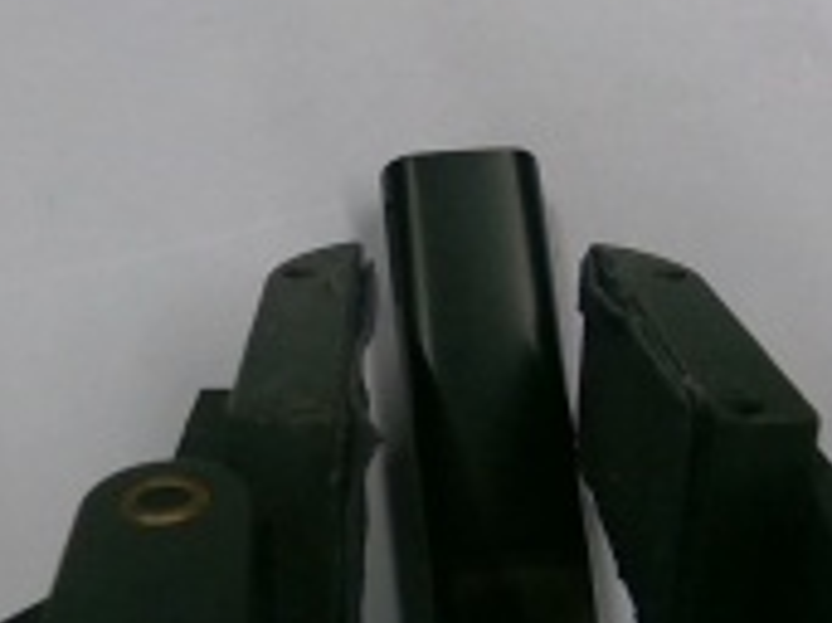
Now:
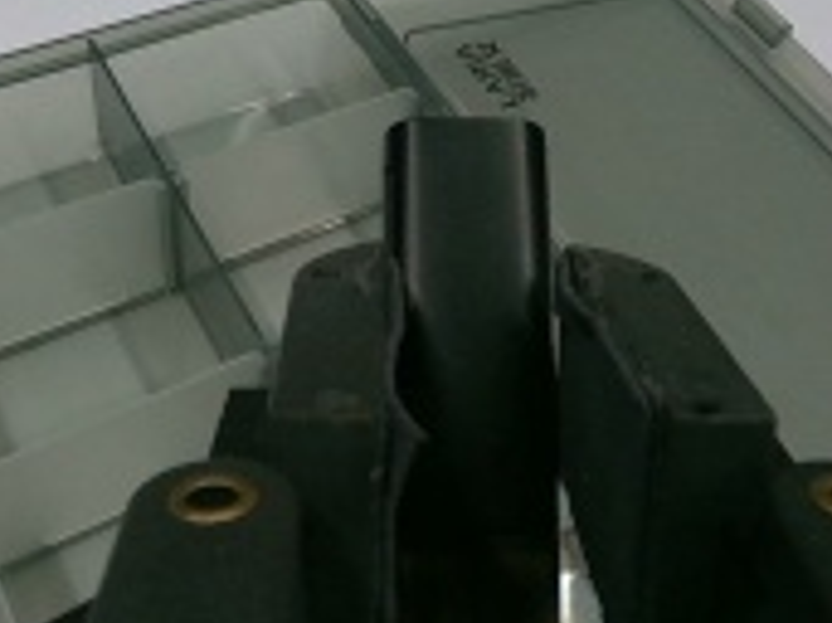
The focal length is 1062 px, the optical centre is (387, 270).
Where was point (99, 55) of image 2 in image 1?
out of view
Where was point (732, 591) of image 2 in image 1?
on the gripper
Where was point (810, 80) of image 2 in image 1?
out of view
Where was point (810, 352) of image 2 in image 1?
out of view
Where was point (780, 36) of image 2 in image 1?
out of view
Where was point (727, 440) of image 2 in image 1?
on the gripper
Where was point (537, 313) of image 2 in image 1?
on the gripper
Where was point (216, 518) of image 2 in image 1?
on the gripper
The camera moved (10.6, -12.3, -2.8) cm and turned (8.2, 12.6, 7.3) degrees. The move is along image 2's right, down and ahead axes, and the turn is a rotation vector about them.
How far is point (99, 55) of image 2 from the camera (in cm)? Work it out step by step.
In image 1: out of view, so can't triangulate
Estimated depth ≈ 24.7 cm
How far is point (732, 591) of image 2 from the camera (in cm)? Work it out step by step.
In image 1: it moves with the camera, so can't triangulate
Estimated depth ≈ 7.3 cm
